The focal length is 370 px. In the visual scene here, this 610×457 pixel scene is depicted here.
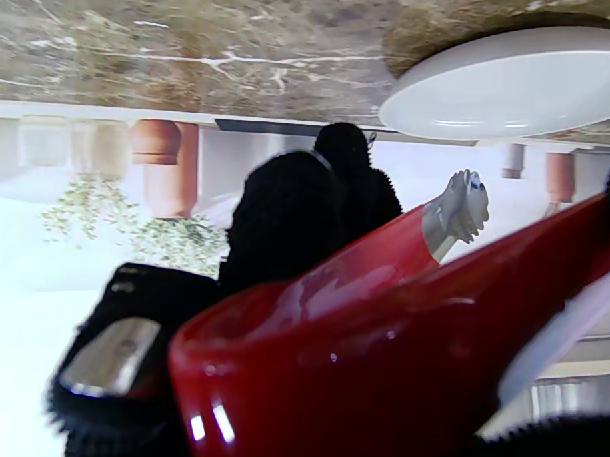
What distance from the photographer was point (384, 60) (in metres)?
0.347

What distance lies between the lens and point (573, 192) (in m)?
0.760

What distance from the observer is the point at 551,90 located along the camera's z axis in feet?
1.209

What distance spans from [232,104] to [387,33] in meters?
0.253

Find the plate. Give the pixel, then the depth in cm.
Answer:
(525, 86), 36.8 cm

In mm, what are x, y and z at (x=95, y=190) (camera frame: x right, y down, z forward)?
(-330, -60, 587)

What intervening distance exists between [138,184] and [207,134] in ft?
0.450

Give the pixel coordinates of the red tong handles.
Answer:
[371, 332]

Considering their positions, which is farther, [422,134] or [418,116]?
[422,134]

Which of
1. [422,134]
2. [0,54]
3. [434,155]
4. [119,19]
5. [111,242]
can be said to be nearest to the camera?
[119,19]

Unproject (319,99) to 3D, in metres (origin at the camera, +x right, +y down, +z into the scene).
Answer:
(0.019, -0.163, 0.458)

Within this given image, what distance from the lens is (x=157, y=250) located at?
1.982ft

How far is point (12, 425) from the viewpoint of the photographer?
551 mm

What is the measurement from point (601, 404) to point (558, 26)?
0.847 meters

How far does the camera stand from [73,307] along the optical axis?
575 millimetres

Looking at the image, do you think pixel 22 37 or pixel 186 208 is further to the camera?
pixel 186 208

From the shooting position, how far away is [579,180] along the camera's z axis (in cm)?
76.3

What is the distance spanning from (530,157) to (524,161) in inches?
0.69

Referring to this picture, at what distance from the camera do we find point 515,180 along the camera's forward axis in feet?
2.423
